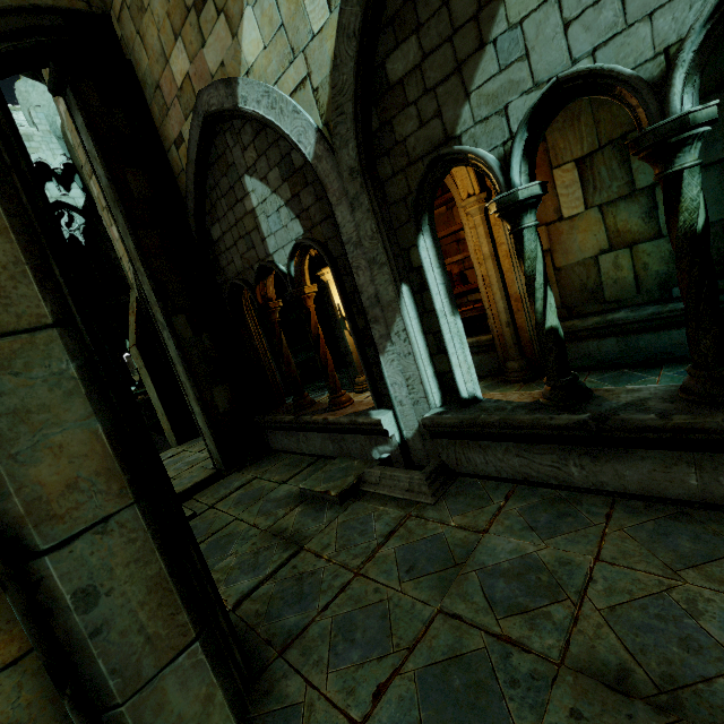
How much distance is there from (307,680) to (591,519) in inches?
92.5

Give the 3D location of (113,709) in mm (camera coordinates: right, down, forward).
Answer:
(-1203, 1685, 1754)

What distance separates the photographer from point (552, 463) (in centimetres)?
324

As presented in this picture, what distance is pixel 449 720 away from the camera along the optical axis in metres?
1.87

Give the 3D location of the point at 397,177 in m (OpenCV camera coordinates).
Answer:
(0.35, -1.83, 3.59)

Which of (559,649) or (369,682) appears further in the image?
(369,682)

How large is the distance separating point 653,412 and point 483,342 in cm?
450

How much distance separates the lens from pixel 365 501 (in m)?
4.14

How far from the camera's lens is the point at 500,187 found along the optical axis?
289 cm

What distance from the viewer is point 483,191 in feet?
19.2

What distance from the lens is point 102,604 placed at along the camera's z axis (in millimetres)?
1748

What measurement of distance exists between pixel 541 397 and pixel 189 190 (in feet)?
20.2

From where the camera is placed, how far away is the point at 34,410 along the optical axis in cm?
166

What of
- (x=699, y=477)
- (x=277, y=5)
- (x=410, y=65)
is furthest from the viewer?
(x=277, y=5)

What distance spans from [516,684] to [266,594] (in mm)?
2108

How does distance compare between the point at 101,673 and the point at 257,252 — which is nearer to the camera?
the point at 101,673

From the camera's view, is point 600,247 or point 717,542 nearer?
point 717,542

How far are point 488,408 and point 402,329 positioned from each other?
48.3 inches

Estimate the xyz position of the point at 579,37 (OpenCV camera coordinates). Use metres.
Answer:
(1.44, -2.14, 2.39)

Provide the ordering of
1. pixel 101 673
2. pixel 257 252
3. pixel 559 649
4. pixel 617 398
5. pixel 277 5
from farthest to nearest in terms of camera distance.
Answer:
pixel 257 252, pixel 277 5, pixel 617 398, pixel 559 649, pixel 101 673

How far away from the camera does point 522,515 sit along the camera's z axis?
123 inches

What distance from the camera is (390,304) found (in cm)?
401

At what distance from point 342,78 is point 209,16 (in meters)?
2.52
